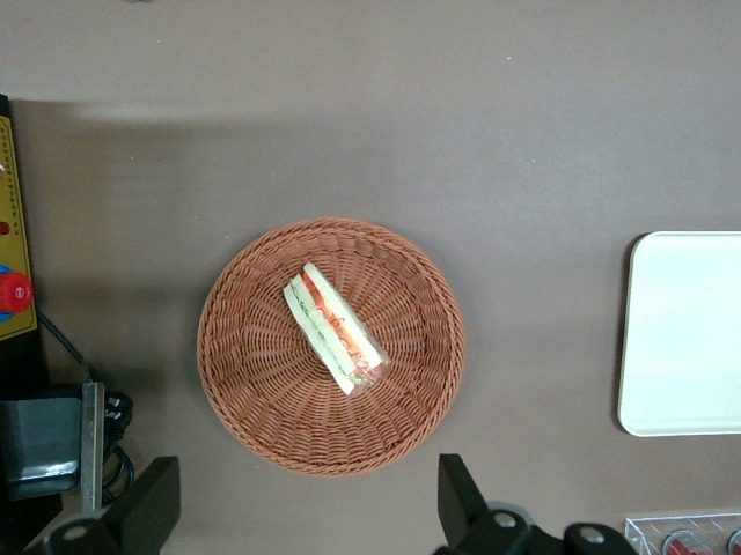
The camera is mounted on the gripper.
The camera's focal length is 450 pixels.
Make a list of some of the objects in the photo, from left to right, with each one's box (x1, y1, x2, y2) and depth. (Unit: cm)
yellow control box: [0, 116, 37, 341]; 47.4 cm
brown wicker basket: [198, 217, 464, 475]; 53.2 cm
wrapped sandwich: [284, 262, 389, 395]; 44.6 cm
white tray: [618, 232, 741, 436]; 57.5 cm

